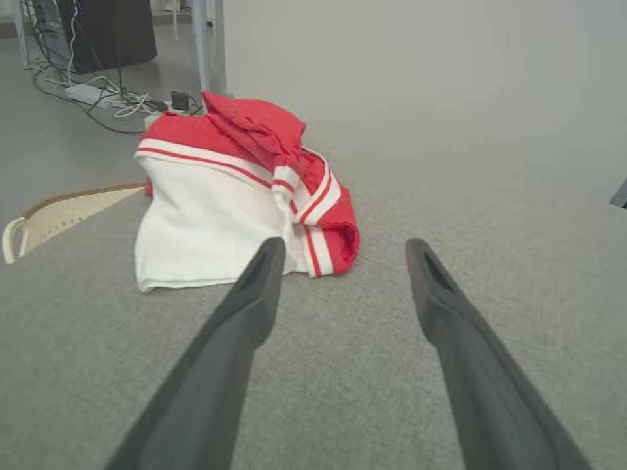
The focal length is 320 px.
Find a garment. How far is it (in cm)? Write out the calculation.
Position in the image: (245, 188)
Opposite edges: (153, 193), (336, 178)
Span in the image = √((336 − 153)² + (193 − 178)²) = 184 px
Actual span ≈ 14.3 cm
Depth = focal length × actual span ÷ span in the image = 320 × 14.3 ÷ 184 = 24.9 cm
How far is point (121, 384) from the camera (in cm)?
15.7
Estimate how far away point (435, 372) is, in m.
0.18
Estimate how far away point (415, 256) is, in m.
0.09
